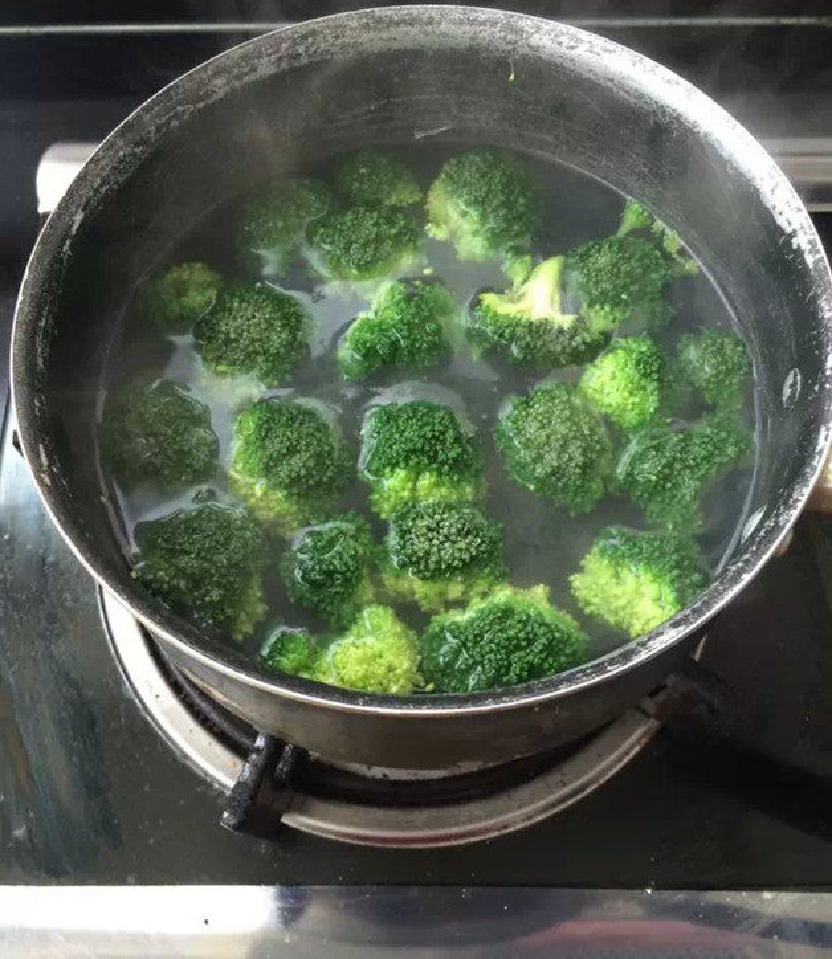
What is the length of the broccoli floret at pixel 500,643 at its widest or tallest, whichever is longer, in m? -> ~0.045 m
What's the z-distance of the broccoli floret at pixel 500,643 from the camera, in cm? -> ~41.4 cm
